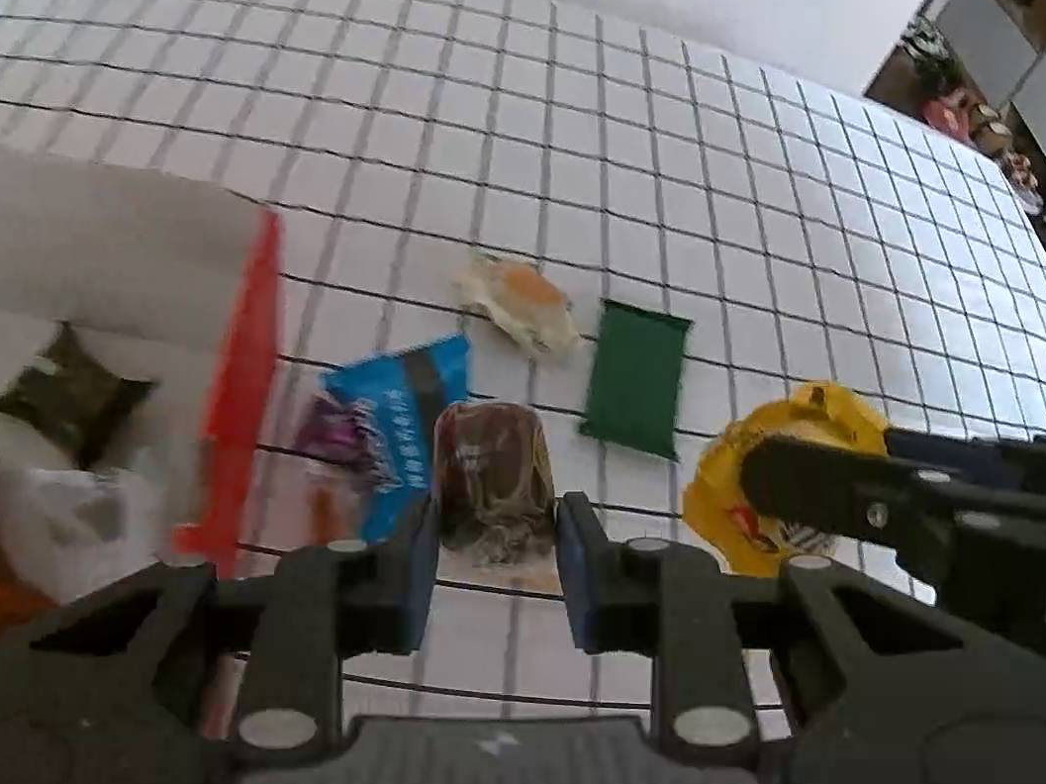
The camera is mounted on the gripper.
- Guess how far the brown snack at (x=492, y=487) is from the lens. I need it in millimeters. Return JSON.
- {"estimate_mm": 149}
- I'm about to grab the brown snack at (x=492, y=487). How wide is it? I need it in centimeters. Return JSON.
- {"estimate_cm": 2.4}
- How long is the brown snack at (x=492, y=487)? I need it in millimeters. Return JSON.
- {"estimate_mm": 35}
